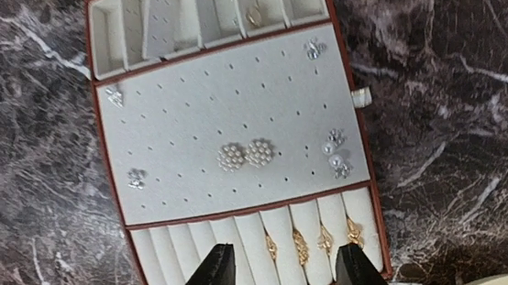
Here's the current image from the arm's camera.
Query: Along the gripper's own up/down axis, how far is the flat red-brown tray seen at (202, 98) from the gripper's pointing line (meters)?
Result: Up by 0.015 m
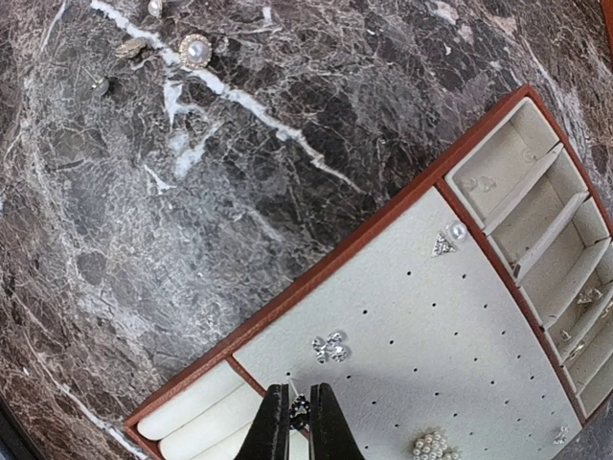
Query: Along the gripper's own up/down axis, how far is the pearl seen at (446, 240) from the gripper's pointing line (meters)?
Result: Up by 0.042 m
